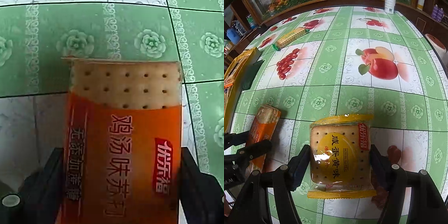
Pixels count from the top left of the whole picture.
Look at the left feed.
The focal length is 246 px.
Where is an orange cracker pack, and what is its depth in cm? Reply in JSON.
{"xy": [122, 147], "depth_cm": 10.2}
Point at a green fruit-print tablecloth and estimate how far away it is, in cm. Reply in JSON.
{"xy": [116, 8], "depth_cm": 15.2}
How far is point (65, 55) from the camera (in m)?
0.135
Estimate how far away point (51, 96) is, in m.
0.127
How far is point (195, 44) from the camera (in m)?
0.164
